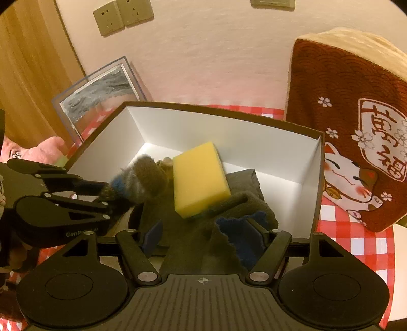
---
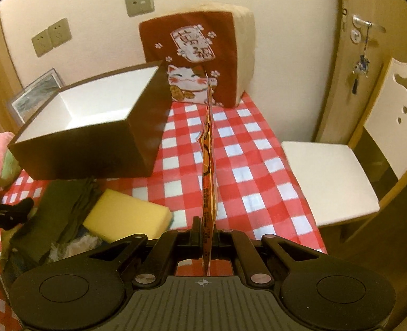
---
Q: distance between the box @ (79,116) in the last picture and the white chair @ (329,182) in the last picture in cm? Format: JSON {"estimate_cm": 91.6}
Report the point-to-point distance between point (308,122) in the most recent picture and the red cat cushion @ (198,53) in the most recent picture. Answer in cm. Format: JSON {"estimate_cm": 72.4}
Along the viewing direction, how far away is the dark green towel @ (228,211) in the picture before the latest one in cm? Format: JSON {"estimate_cm": 21.0}
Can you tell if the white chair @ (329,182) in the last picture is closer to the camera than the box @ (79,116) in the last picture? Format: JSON {"estimate": false}
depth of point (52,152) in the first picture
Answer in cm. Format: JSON {"estimate_cm": 32.6}
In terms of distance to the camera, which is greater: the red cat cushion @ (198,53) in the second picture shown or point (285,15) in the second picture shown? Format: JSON {"estimate": "point (285,15) in the second picture shown"}
